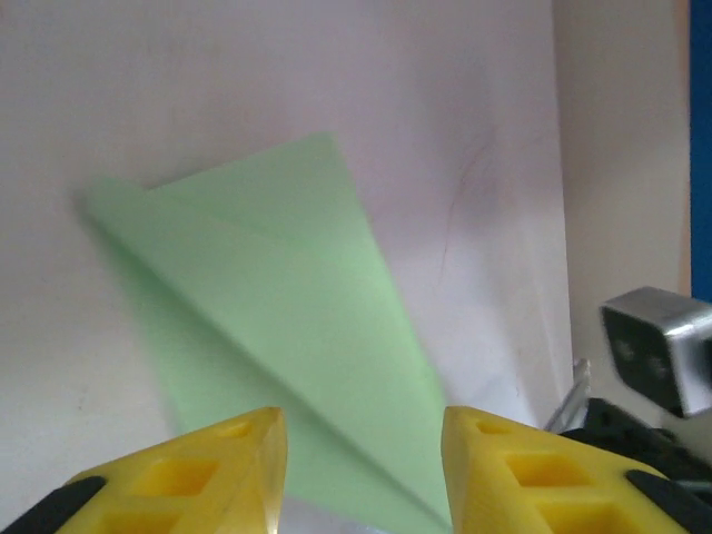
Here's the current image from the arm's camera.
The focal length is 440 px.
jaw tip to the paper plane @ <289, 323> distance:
0.122 metres
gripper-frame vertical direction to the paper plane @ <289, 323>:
down
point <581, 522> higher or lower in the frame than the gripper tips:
lower
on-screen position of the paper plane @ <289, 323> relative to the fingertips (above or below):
above
